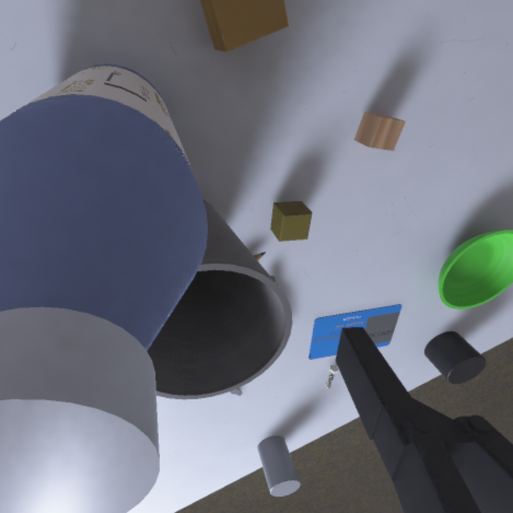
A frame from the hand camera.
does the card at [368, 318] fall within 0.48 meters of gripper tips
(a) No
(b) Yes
(b) Yes

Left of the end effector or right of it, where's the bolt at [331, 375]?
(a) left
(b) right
(b) right

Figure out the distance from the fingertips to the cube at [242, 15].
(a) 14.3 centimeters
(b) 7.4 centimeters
(a) 14.3 centimeters

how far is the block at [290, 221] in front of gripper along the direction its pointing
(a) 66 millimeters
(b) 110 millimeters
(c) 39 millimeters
(b) 110 millimeters

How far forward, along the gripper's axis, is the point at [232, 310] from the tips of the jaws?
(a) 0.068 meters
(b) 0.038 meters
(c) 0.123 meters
(a) 0.068 meters

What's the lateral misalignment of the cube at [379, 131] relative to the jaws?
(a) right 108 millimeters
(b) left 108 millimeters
(a) right 108 millimeters

